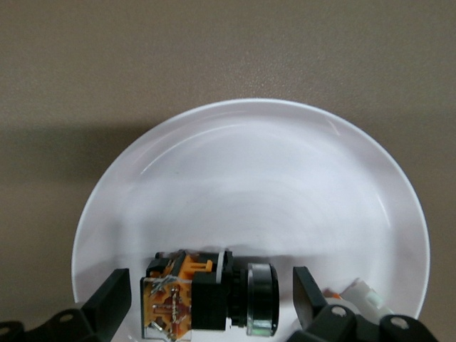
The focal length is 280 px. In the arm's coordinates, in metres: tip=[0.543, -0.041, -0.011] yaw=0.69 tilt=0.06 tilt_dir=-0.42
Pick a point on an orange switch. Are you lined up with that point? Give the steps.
Orange switch: pixel (206, 300)
Where the gripper would land: (211, 272)
Error right in the image ≈ -0.001 m
Error up in the image ≈ 0.005 m, after correcting for the viewing angle (in raw pixels, the point is below the landing spot)
Image right, in the arm's axes = (cos(yaw), sin(yaw)) = (cos(0.69), sin(0.69)) = (0.771, 0.637)
Image up, in the arm's axes = (-sin(yaw), cos(yaw)) = (-0.637, 0.771)
Move = error right × image right + error up × image up = -0.001 × (0.771, 0.637) + 0.005 × (-0.637, 0.771) = (-0.004, 0.003) m
Goal = tip + move = (0.543, -0.041) + (-0.004, 0.003) = (0.539, -0.038) m
Distance to move = √((-0.004)² + 0.003²) = 0.005 m
Lined up (within 0.02 m)? 0.005 < 0.02, so yes
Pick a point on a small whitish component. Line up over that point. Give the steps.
Small whitish component: pixel (357, 293)
Where the gripper would land: (211, 272)
Error right in the image ≈ 0.083 m
Error up in the image ≈ -0.010 m
Image right, in the arm's axes = (cos(yaw), sin(yaw)) = (cos(0.69), sin(0.69)) = (0.771, 0.637)
Image up, in the arm's axes = (-sin(yaw), cos(yaw)) = (-0.637, 0.771)
Move = error right × image right + error up × image up = 0.083 × (0.771, 0.637) + (-0.010) × (-0.637, 0.771) = (0.070, 0.045) m
Goal = tip + move = (0.543, -0.041) + (0.070, 0.045) = (0.613, 0.004) m
Distance to move = √(0.070² + 0.045²) = 0.083 m
Lined up already (within 0.02 m)? 0.083 ≥ 0.02, so no
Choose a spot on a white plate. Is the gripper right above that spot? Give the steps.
White plate: pixel (270, 192)
Where the gripper would land: (211, 272)
Error right in the image ≈ 0.034 m
Error up in the image ≈ 0.050 m
Image right, in the arm's axes = (cos(yaw), sin(yaw)) = (cos(0.69), sin(0.69)) = (0.771, 0.637)
Image up, in the arm's axes = (-sin(yaw), cos(yaw)) = (-0.637, 0.771)
Move = error right × image right + error up × image up = 0.034 × (0.771, 0.637) + 0.050 × (-0.637, 0.771) = (-0.006, 0.060) m
Goal = tip + move = (0.543, -0.041) + (-0.006, 0.060) = (0.537, 0.019) m
Distance to move = √((-0.006)² + 0.060²) = 0.060 m
Lined up (within 0.02 m)? 0.060 ≥ 0.02, so no
